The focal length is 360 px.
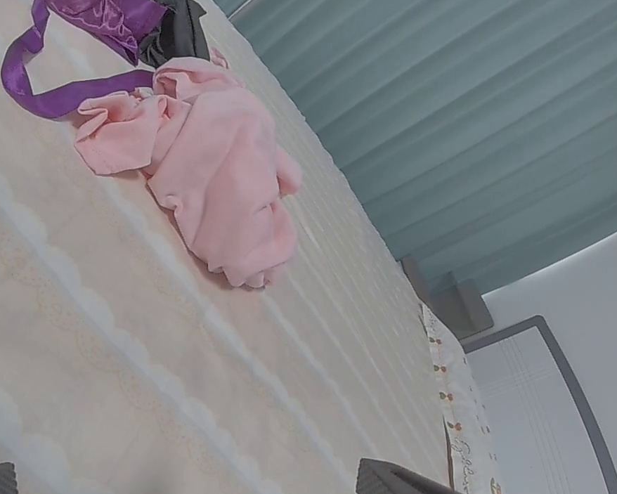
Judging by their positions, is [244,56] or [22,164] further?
[244,56]

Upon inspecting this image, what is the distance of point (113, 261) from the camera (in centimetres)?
18.9

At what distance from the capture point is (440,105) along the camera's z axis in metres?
1.455

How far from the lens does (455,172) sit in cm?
158.6

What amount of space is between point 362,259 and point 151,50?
60.6cm

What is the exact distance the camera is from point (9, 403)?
9.9cm

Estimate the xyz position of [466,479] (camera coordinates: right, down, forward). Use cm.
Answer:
(39.1, 49.9, 74.1)

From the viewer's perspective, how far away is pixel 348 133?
152.2cm

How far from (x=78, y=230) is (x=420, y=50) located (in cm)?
150.8

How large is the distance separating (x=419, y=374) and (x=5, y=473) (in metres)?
0.915

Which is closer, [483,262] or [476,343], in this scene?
[476,343]

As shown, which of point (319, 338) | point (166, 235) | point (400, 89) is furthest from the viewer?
point (400, 89)

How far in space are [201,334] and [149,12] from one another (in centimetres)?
33.7

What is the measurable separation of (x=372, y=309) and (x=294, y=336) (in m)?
0.377

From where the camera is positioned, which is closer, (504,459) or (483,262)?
(504,459)

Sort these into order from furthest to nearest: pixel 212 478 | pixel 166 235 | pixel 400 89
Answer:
1. pixel 400 89
2. pixel 166 235
3. pixel 212 478

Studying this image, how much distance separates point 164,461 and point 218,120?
0.742 feet

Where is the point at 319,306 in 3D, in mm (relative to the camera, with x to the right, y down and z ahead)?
(14, 71, 451)

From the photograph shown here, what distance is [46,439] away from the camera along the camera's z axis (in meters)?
0.106

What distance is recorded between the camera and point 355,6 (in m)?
1.290

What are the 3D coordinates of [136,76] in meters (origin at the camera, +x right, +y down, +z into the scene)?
(-0.146, -0.162, 0.294)

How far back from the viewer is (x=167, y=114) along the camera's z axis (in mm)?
254

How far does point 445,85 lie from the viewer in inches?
55.87
